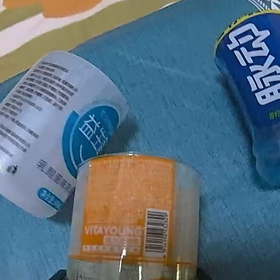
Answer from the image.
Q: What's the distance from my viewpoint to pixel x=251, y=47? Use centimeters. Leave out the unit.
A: 15.6
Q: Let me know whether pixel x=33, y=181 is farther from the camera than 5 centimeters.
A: yes
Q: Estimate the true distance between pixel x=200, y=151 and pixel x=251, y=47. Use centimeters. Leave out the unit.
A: 7.0
